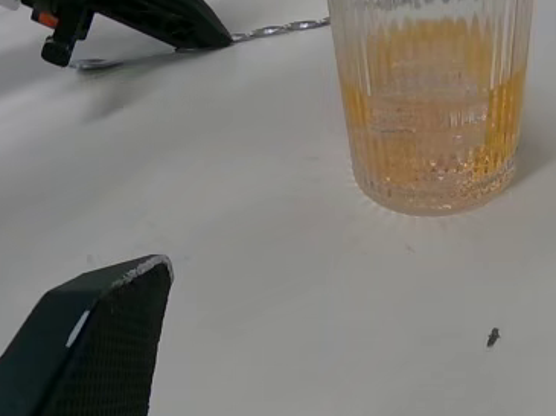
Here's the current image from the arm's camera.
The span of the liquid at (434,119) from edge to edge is 6 centimeters.
